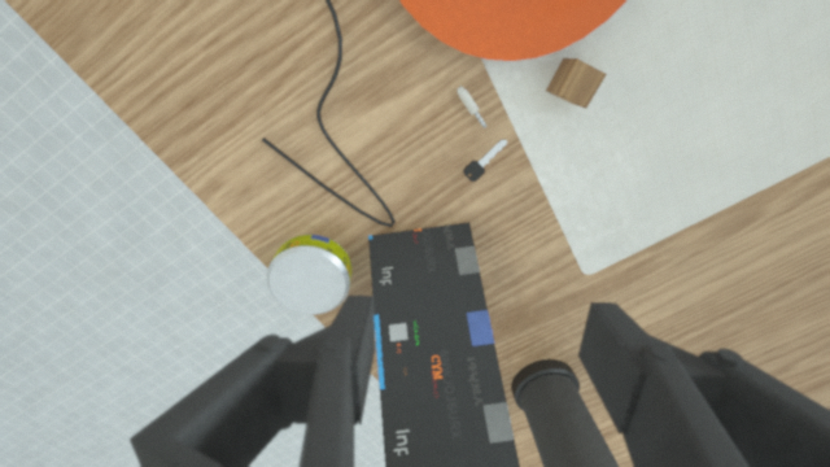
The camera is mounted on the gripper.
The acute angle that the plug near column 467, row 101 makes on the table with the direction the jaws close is 52°.
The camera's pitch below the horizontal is 63°.
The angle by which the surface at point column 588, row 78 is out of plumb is 90°.
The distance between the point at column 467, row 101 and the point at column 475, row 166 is 6.4 cm.
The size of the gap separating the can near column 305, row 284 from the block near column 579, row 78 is 25.5 cm.
